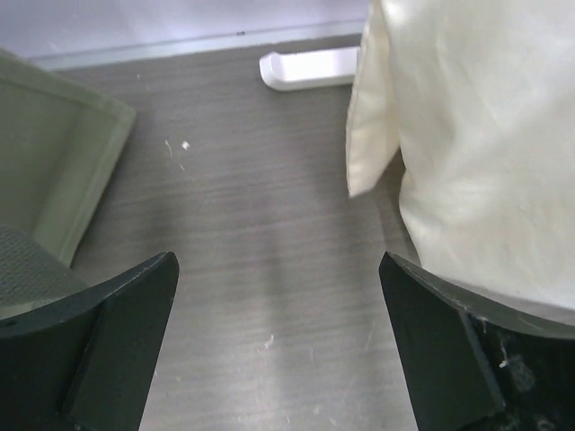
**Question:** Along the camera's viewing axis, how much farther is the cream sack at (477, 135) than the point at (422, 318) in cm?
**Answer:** 4.9

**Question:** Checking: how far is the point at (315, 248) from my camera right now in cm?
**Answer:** 33.8

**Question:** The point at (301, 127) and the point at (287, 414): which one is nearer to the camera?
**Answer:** point at (287, 414)

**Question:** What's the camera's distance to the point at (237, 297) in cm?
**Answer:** 33.0

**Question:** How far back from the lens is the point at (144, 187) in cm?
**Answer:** 35.1

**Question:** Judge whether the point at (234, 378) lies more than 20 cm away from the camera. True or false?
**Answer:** True.

